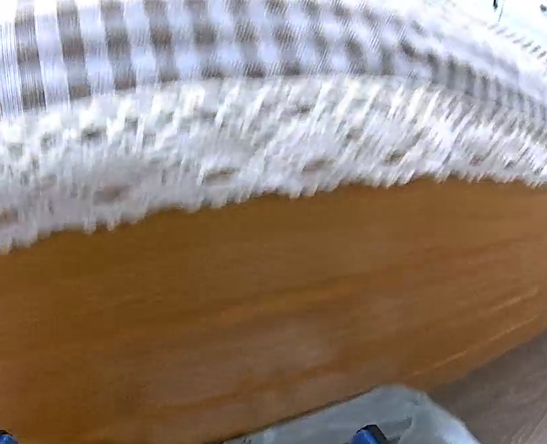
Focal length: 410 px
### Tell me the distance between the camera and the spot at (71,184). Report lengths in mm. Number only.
104

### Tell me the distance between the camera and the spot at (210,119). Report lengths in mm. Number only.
116

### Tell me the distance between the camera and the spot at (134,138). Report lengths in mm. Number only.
107

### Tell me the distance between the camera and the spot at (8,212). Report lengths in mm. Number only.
98

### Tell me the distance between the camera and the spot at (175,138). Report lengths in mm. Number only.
112

